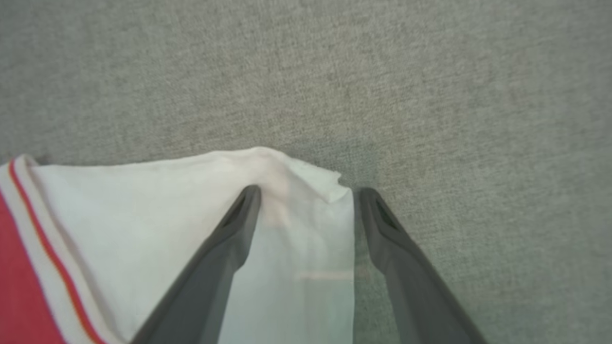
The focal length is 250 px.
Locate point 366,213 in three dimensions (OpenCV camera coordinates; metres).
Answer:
(0.022, 0.015, 0.094)

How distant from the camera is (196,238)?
10.1 cm

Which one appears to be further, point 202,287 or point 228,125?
point 228,125

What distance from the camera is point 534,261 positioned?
4.19 inches

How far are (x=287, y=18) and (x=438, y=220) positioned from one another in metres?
0.099

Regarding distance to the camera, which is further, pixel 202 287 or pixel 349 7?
pixel 349 7

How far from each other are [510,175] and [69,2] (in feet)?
0.624

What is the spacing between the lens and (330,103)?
9.6cm

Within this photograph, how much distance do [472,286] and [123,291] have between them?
148 mm

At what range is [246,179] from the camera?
0.323 feet

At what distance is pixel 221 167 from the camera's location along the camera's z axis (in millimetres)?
98

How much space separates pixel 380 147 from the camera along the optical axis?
0.324ft

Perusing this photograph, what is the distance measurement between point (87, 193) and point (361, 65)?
0.120 m

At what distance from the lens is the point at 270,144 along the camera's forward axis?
9.8 cm

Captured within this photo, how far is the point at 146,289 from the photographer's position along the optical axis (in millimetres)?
103

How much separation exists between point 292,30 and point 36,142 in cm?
11.4

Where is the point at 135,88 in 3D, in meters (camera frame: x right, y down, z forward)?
(-0.066, -0.032, 0.095)

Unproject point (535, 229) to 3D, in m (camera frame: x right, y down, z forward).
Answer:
(0.096, 0.024, 0.105)

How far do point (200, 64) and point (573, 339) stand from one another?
0.646 feet

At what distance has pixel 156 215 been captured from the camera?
0.328 ft

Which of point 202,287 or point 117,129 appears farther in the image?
point 117,129
